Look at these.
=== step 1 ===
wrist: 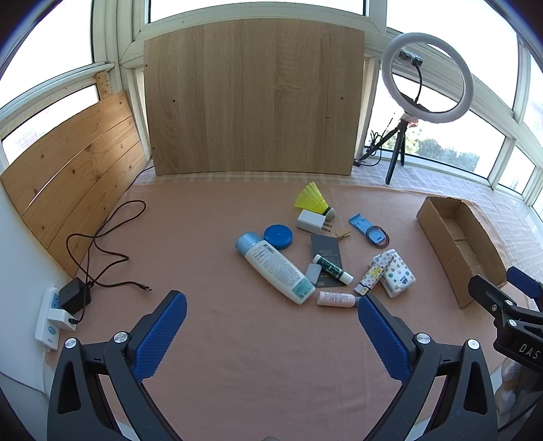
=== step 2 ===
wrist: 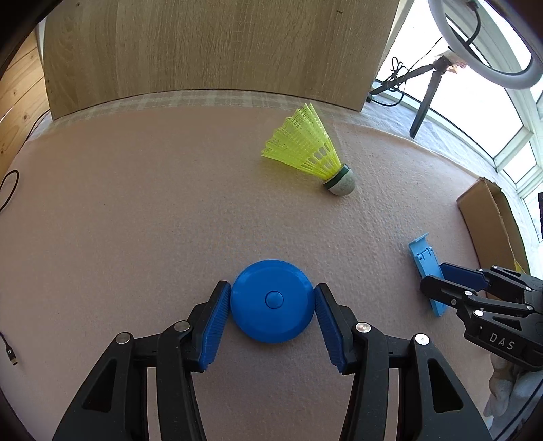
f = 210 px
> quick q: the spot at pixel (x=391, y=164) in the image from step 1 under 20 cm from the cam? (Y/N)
N
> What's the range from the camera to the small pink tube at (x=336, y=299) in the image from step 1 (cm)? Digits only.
27.3
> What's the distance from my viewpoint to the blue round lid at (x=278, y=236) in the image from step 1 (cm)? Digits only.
35.9
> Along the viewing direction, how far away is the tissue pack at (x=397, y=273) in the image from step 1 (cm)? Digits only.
28.8
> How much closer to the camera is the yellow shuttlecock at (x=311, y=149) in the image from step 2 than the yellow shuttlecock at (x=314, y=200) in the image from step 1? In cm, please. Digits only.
24.1
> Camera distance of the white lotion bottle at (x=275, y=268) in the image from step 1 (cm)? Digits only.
30.1
